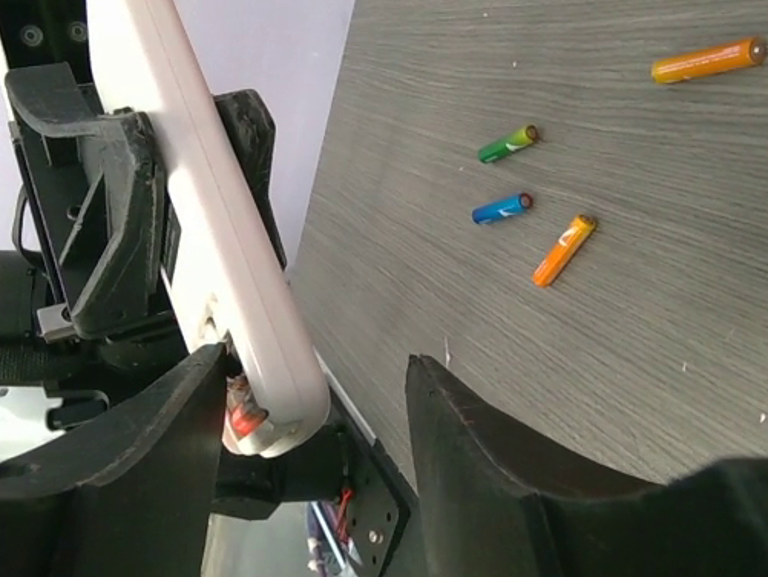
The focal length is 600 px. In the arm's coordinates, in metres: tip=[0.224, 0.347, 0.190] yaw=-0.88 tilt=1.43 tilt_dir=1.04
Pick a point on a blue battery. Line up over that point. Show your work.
Blue battery: at (514, 206)
Spot straight below the gripper: (763, 404)
Gap right in the picture ≈ -0.100 m
Gap up in the picture ≈ 0.122 m
Picture right, in the arm's axes = (cos(yaw), sin(yaw)) = (cos(-0.88), sin(-0.88)) = (0.637, -0.771)
Picture up, in the arm's axes = (-sin(yaw), cos(yaw)) = (0.771, 0.637)
Move = gap right × picture right + gap up × picture up = -0.100 × (0.637, -0.771) + 0.122 × (0.771, 0.637) = (0.030, 0.155) m
Target = tip + move = (0.224, 0.347) + (0.030, 0.155) = (0.254, 0.502) m
Distance to move = √(0.030² + 0.155²) = 0.158 m
Lined up before the move (within 0.02 m)? 0.158 ≥ 0.02, so no
